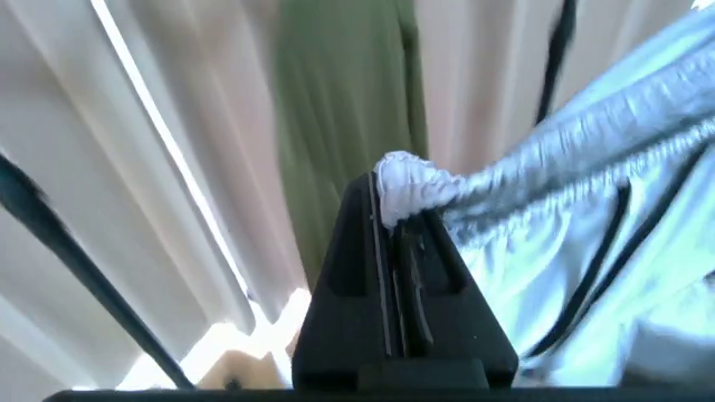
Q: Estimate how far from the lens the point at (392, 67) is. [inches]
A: 21.5 in
